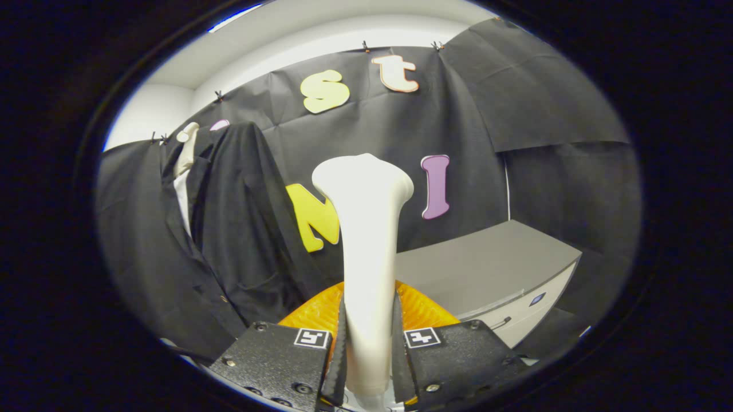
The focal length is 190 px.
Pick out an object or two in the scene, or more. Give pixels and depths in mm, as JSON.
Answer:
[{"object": "grey-topped white cabinet", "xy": [487, 269], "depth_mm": 324}, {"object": "white garment steamer", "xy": [366, 240], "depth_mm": 127}, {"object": "black cloth wall", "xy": [366, 126], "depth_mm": 637}, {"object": "dark jacket", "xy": [229, 240], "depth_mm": 278}]

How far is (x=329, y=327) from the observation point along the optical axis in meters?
0.08

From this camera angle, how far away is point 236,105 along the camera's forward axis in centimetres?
59.3

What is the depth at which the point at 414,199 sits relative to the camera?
73.8 centimetres

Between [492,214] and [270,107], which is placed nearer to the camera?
[270,107]

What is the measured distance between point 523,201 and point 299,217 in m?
0.92

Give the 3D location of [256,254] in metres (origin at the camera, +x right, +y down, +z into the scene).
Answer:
(-0.205, 0.085, 0.283)

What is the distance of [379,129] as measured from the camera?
25.21 inches

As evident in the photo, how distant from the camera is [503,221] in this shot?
29.02 inches

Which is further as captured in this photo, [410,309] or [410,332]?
[410,309]

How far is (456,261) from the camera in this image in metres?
0.40

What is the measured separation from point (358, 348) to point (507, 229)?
22.27 inches

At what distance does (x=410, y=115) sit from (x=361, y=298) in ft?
2.50

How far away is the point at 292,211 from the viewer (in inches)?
13.46

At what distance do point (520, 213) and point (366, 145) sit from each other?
0.75 meters

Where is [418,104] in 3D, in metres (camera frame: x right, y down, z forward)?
(0.196, -0.520, 0.637)

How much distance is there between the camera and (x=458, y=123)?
2.209ft

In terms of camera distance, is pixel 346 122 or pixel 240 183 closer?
pixel 240 183
